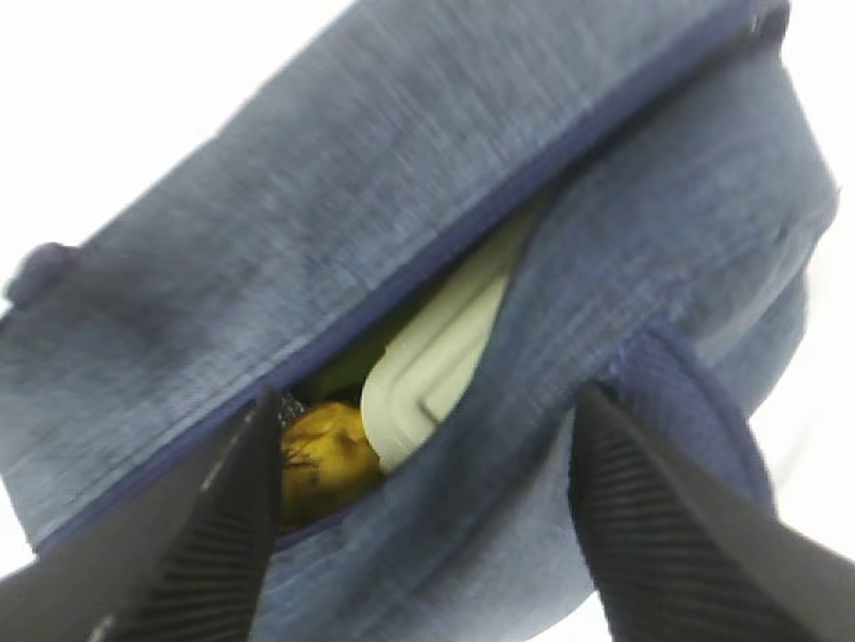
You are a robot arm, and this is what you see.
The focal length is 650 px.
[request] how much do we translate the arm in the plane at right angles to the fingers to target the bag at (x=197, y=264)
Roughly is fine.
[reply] left 2 in; up 1 in
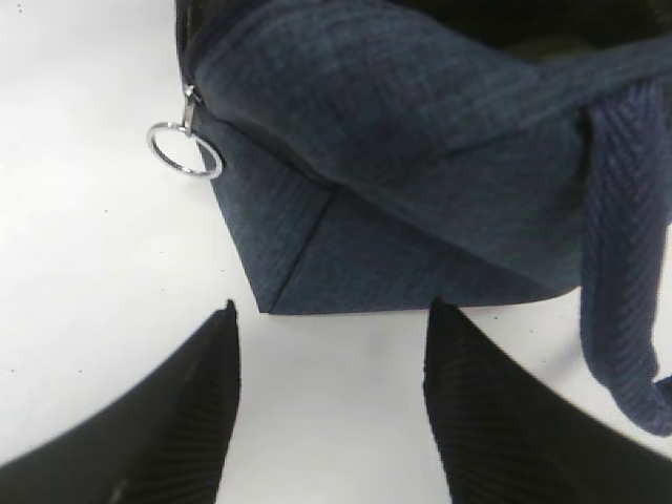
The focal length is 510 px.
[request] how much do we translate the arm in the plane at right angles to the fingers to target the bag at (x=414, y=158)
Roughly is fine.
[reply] right 1 in; up 2 in
